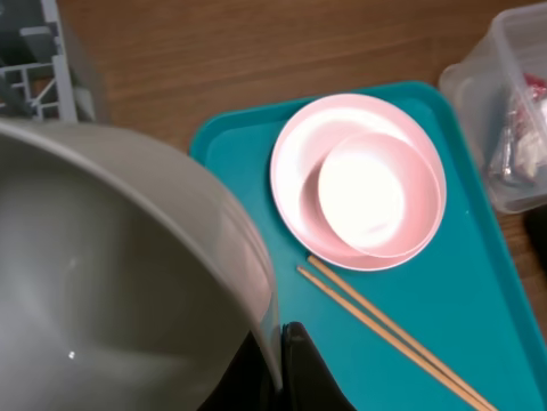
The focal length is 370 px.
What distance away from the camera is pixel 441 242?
15.65 inches

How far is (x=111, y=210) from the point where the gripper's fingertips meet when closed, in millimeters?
71

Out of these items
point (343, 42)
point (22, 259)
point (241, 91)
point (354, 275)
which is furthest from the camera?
point (343, 42)

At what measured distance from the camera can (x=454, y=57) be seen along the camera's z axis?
467mm

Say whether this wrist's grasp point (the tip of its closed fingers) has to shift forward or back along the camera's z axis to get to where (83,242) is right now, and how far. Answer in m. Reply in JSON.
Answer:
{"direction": "forward", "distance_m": 0.036}

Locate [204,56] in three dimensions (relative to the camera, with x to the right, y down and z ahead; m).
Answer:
(-0.075, -0.163, 0.407)

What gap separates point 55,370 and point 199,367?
0.052 metres

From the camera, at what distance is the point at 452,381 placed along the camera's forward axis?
1.177ft

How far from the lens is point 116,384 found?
0.141 m

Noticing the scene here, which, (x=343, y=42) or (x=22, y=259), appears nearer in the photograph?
(x=22, y=259)

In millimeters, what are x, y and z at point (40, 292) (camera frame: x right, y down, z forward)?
(-84, 31, 133)

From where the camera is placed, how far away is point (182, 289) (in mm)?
136

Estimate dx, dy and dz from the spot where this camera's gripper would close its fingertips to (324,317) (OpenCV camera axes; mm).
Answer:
(49, 74, 262)

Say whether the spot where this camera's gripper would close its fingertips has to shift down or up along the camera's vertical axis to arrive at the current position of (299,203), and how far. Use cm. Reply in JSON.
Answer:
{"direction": "up", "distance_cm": 3.6}

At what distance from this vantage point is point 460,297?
15.21 inches

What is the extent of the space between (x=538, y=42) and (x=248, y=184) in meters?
0.417

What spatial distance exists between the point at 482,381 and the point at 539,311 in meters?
0.108

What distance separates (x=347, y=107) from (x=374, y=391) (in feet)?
0.943

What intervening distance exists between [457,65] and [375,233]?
0.222m

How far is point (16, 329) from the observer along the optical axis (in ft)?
0.430

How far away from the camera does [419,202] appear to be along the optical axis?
0.395 m

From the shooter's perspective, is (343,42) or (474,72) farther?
(343,42)

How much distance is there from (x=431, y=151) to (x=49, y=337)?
381mm

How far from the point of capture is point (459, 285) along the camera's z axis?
38.9cm

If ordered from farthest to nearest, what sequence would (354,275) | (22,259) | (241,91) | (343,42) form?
1. (343,42)
2. (241,91)
3. (354,275)
4. (22,259)

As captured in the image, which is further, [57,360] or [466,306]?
[466,306]

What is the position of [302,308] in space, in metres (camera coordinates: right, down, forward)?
(0.028, 0.099, 0.355)
